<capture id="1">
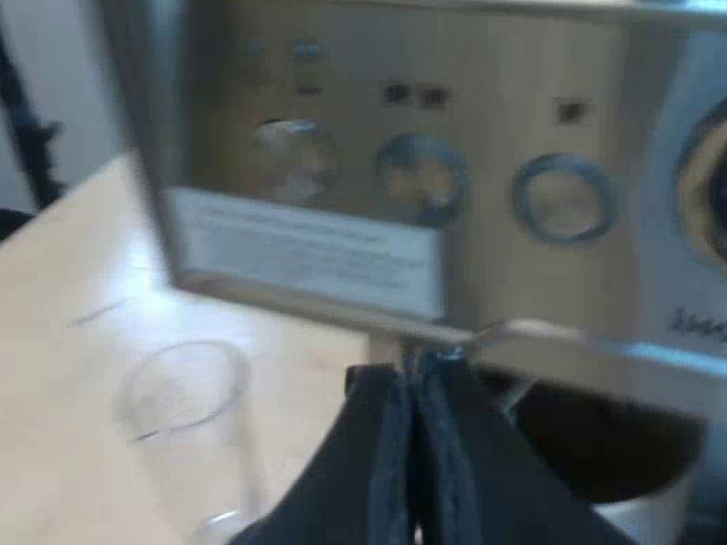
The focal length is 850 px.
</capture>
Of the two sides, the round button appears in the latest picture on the right.
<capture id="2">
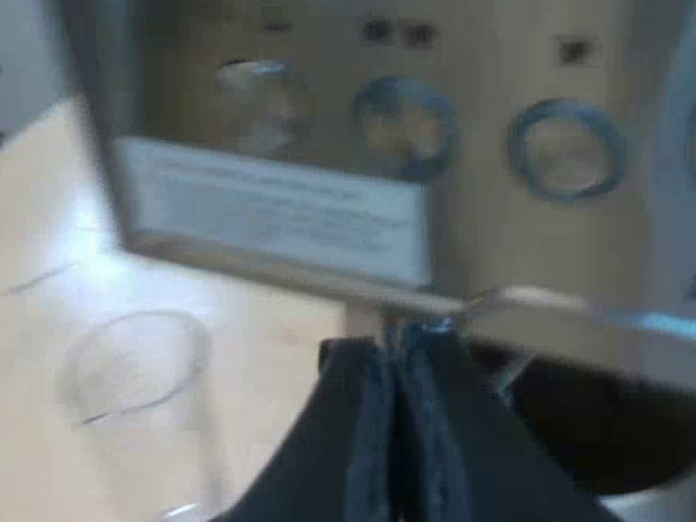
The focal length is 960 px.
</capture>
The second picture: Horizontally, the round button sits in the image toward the right.
